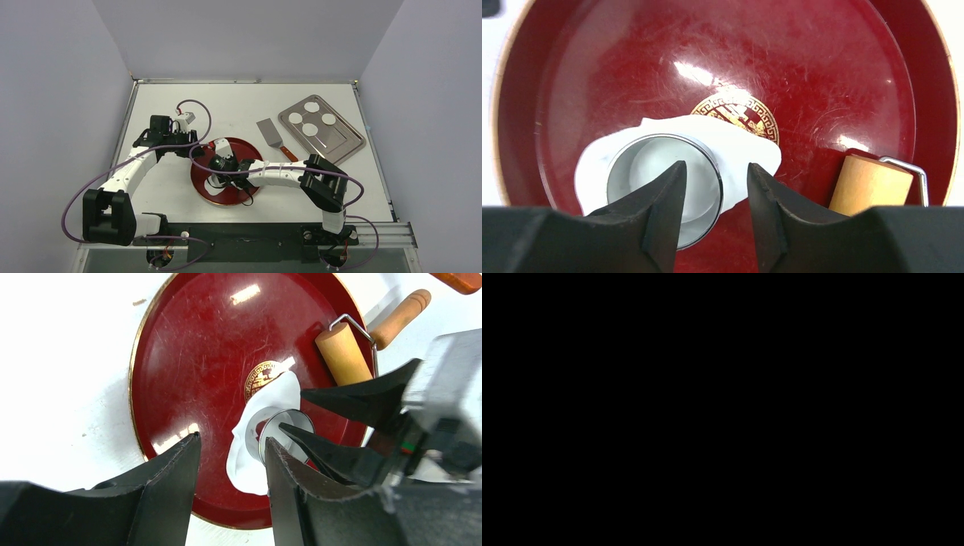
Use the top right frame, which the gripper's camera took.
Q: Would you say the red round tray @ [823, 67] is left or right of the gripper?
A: Right.
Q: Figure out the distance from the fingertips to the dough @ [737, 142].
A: 1.6 inches.
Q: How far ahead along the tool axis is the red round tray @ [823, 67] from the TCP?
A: 2.9 inches.
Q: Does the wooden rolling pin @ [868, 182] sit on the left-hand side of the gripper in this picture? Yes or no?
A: No.
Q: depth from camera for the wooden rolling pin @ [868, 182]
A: 6.1 inches.
